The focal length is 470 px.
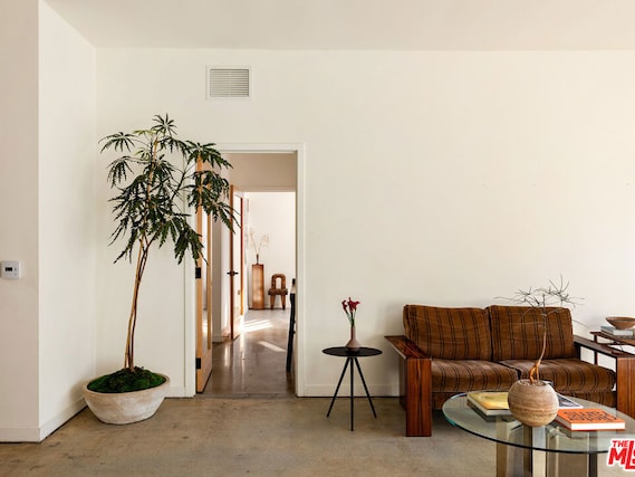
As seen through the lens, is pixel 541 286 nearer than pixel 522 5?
No

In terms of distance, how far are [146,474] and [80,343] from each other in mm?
1465

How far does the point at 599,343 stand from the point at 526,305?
613mm

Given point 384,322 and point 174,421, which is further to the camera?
point 384,322

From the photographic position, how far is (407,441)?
3.15 m

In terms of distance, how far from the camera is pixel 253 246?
9746 mm

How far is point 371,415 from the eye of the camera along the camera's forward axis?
363 centimetres

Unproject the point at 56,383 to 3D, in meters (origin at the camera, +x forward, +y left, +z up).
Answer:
(3.33, 1.87, -1.04)

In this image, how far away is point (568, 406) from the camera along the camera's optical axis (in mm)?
2410

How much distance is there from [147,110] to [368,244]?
2.22m

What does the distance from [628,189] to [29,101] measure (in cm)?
479

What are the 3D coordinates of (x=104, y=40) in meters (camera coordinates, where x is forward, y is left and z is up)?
(3.86, 1.77, 1.64)

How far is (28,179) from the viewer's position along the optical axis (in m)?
3.10

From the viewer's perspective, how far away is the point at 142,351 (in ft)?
13.1

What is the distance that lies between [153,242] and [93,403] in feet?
4.29

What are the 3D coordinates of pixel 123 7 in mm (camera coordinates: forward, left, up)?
(3318, 1381, 1642)

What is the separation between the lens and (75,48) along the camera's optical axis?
3648mm

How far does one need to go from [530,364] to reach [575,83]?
8.14 ft

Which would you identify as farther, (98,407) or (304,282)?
(304,282)

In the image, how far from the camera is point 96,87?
398 centimetres

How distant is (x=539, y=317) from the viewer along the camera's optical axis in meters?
3.83
